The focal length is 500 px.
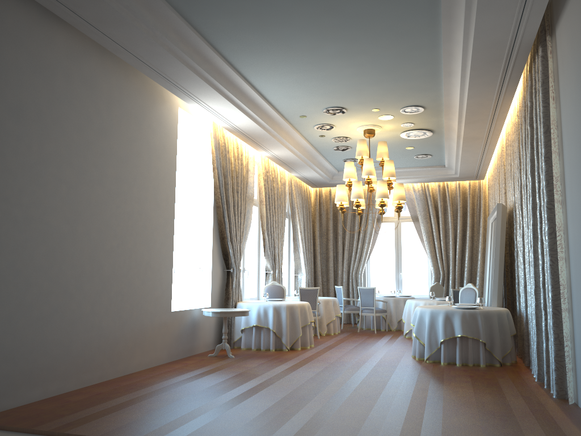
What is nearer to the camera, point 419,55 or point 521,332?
point 419,55

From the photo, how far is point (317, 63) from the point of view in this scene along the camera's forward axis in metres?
7.13

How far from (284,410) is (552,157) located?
3.98 meters

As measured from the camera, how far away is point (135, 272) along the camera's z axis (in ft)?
22.8

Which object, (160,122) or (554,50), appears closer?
(554,50)

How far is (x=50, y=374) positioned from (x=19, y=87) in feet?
9.95

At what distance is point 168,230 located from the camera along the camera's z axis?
7.83m

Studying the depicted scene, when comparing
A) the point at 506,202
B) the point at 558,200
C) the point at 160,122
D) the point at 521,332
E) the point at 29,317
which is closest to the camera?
the point at 29,317

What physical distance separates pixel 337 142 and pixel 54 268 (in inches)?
278

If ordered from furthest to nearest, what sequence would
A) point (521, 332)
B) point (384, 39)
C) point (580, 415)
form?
point (521, 332), point (384, 39), point (580, 415)

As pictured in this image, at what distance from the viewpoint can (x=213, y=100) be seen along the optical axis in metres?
7.90

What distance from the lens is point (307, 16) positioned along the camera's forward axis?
5856 mm

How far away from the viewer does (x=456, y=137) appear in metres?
10.3

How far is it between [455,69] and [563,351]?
13.0ft

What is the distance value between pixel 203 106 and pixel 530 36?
4821 millimetres

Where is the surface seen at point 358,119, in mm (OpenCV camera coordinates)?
(1307, -1882, 9622)

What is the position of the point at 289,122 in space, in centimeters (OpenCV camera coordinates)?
(-3, -186, 986)

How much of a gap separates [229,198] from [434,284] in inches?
234

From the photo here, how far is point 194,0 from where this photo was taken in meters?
5.54

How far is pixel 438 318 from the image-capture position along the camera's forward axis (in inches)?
311

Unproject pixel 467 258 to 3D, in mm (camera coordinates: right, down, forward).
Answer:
(4878, 1116, 13842)

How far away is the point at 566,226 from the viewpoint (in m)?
5.50

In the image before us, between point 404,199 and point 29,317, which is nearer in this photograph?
point 29,317
